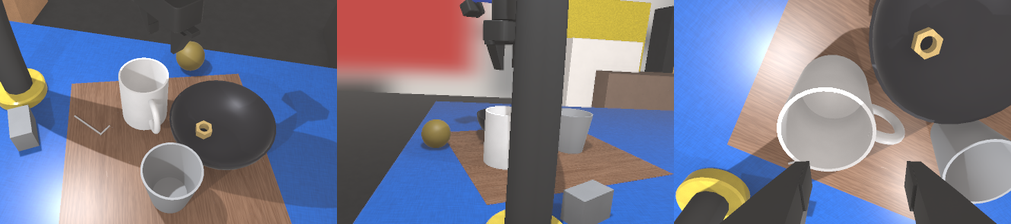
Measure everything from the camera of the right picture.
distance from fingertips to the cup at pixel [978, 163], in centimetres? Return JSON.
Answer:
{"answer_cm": 22.2}
